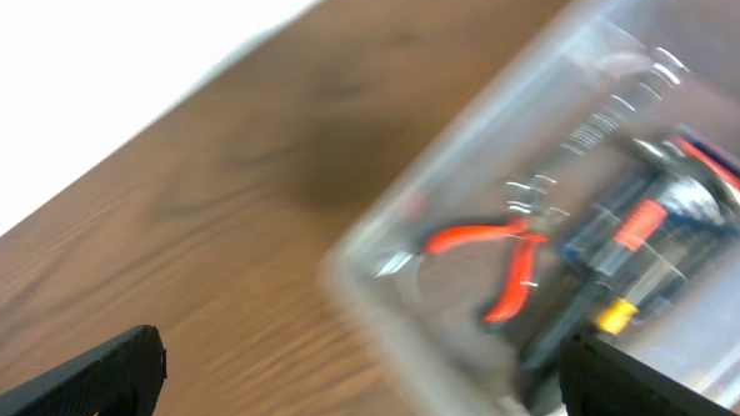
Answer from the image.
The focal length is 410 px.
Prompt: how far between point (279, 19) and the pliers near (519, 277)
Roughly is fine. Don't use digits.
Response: Three hundred thirty-eight millimetres

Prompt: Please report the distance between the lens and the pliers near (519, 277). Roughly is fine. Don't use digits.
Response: Three hundred seventeen millimetres

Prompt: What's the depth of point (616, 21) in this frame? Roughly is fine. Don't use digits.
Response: Three hundred fifty-four millimetres

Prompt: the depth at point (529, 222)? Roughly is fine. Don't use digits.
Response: Three hundred twenty-seven millimetres

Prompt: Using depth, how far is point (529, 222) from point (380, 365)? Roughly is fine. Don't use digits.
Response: One hundred sixty-five millimetres

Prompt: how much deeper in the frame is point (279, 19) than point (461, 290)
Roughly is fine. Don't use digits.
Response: Eighty-eight millimetres

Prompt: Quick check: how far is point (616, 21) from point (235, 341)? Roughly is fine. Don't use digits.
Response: Four hundred thirty-six millimetres

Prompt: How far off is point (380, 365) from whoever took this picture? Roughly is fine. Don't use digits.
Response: Three hundred twenty-four millimetres

